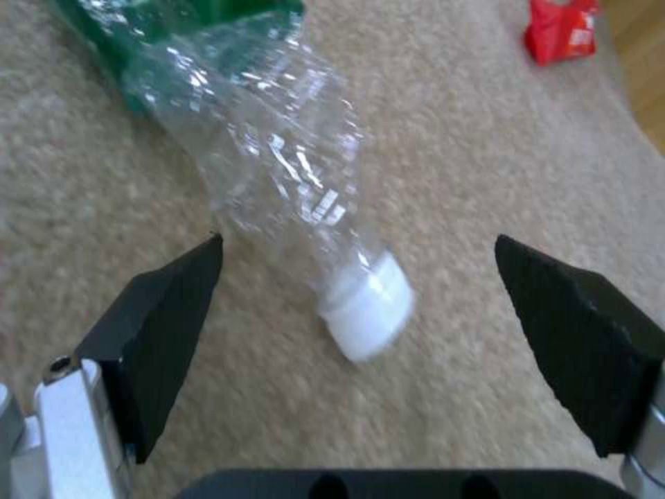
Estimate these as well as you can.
> checking depth order, the spot at [120, 177] or the spot at [565, 244] nearer the camera?
spot at [120, 177]
> checking depth order, the spot at [422, 187] or the spot at [294, 441] nearer the camera?
spot at [294, 441]
> What's the depth of the spot at [153, 138] in this frame, in inches? Just the number.
4.9
> Say the depth of the spot at [144, 108]. Give it in inches. Just the number.
4.9
> The spot at [327, 340] — depth, in inches? Just the number.
5.2
> how far between the spot at [153, 138] and the spot at [565, 244]
Give it in inches. Just the number.
11.2
